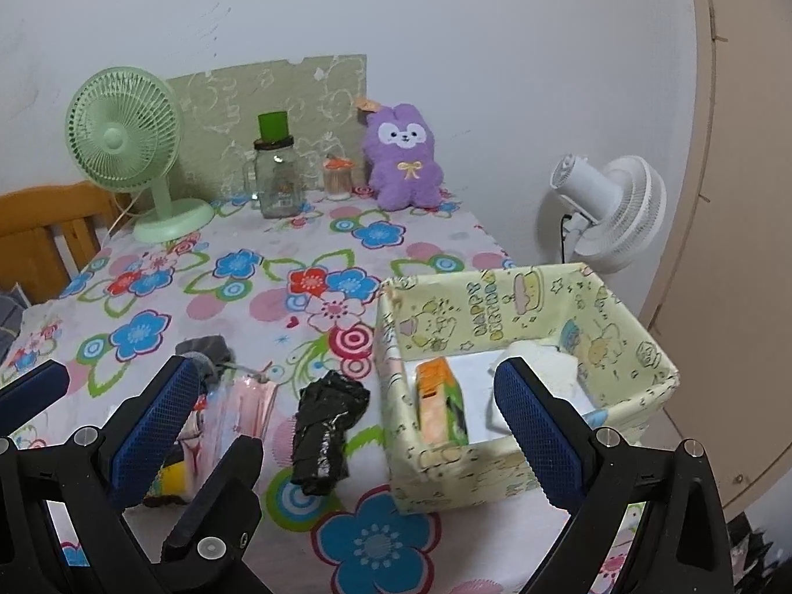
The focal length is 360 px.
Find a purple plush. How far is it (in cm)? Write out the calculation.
Pixel: (404, 159)
Opposite edges: (365, 160), (434, 150)
Apparent size = √((434 − 365)² + (160 − 150)²) = 70 px
Real size ≈ 13.3 cm
Depth = focal length × real size / apparent size = 360 × 13.3 / 70 = 68.4 cm
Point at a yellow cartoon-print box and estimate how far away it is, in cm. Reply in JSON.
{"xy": [639, 354], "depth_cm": 19.2}
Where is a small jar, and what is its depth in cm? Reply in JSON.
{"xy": [337, 177], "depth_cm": 68.0}
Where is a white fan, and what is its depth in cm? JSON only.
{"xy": [610, 209], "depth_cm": 62.0}
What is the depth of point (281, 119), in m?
0.576
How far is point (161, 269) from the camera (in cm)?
51.7
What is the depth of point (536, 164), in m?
0.775
